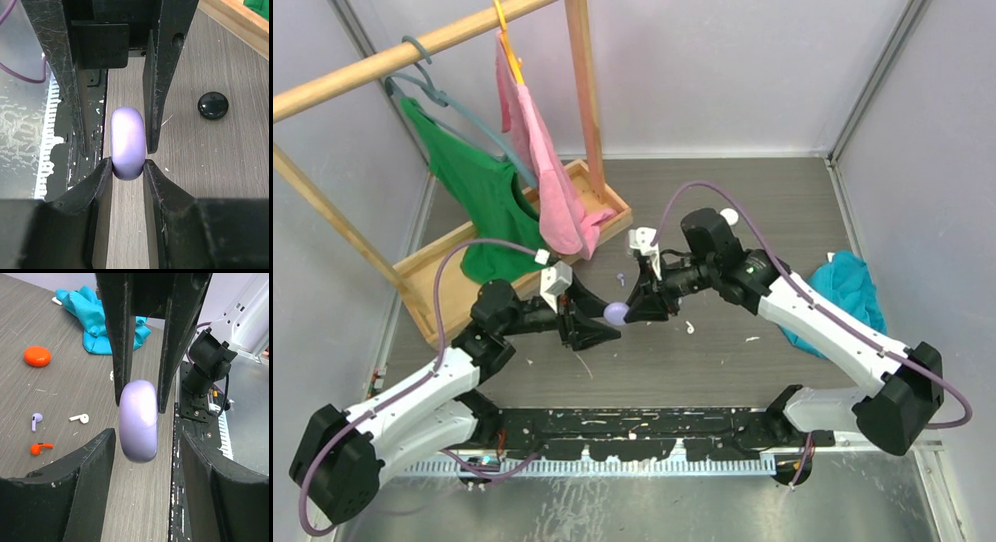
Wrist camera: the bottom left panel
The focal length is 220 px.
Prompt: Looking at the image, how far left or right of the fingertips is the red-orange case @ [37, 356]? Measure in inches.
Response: Left by 8.7 inches.

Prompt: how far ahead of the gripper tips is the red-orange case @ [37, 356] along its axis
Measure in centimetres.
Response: Around 27.2 centimetres.

